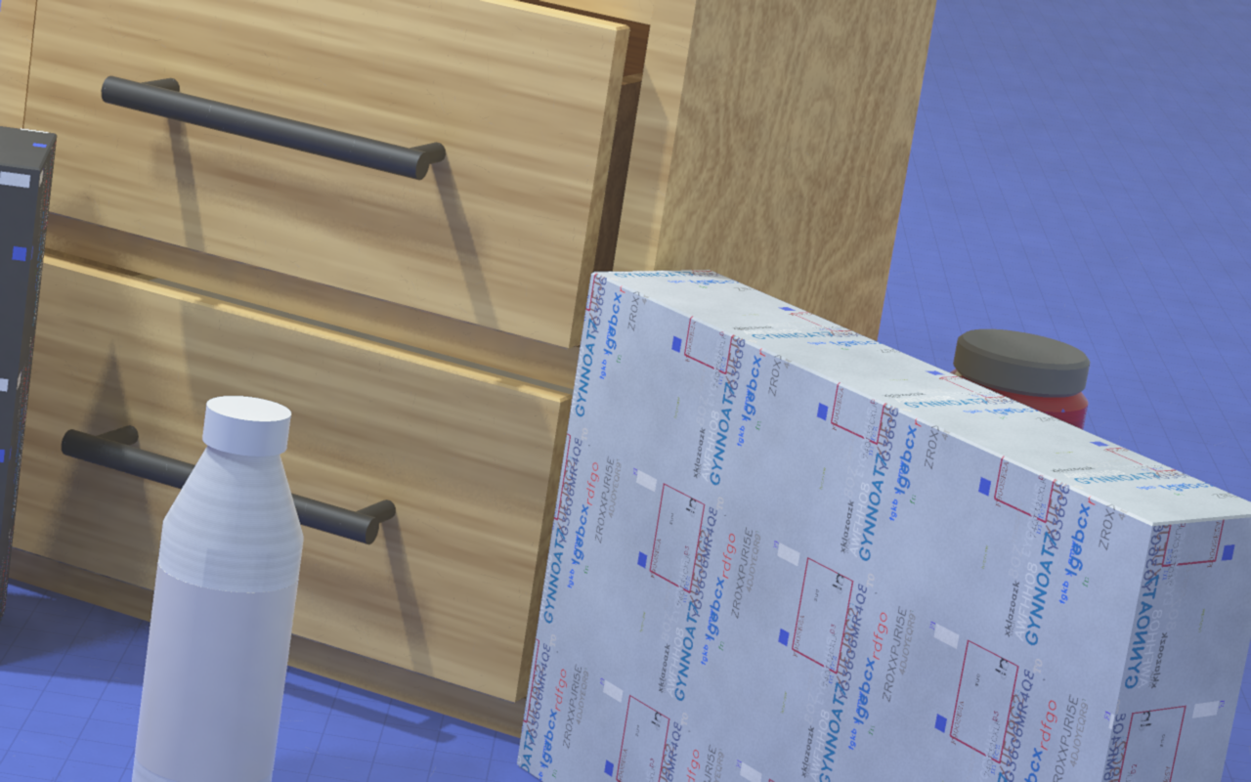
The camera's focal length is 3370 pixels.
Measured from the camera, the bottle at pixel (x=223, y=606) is 1.2 m away.
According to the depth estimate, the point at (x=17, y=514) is 1.4 m from the camera.
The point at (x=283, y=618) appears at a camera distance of 1.2 m.
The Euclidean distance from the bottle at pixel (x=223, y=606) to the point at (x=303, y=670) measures 0.2 m.
